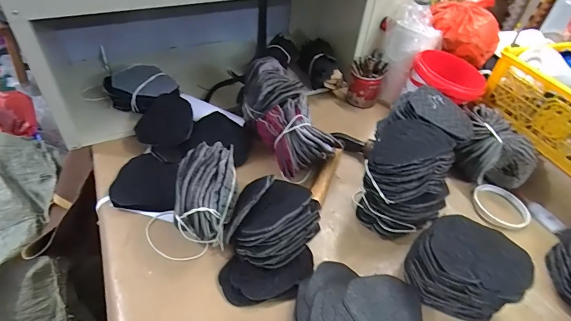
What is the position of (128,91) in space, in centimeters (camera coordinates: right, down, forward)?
(-27.1, -11.8, 57.9)

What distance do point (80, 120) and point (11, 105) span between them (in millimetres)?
868

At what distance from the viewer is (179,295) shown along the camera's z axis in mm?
412

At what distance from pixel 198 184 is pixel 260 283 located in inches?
5.66

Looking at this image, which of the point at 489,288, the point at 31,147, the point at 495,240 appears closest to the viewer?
the point at 489,288

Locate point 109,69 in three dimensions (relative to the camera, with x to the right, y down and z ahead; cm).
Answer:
(-37.3, -19.3, 71.5)

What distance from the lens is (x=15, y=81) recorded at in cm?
157.5

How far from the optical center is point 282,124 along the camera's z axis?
20.27 inches

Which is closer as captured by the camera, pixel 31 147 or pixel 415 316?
pixel 415 316

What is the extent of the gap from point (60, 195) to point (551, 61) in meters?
0.90

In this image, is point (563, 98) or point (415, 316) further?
point (563, 98)

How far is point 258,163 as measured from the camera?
574 millimetres

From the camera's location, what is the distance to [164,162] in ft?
1.74

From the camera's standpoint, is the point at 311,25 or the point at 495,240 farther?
the point at 311,25

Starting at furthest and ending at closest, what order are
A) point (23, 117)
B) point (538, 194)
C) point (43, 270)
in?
point (23, 117)
point (43, 270)
point (538, 194)

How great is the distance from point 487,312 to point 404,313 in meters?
0.10

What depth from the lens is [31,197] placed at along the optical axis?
77.8 centimetres

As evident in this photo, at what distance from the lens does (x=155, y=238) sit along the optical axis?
1.494 feet

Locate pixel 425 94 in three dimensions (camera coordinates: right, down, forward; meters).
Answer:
(0.217, -0.102, 0.521)

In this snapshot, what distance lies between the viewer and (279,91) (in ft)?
1.78

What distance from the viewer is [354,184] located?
56.3cm

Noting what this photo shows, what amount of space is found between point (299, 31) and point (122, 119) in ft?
1.79

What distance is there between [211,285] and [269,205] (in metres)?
0.12
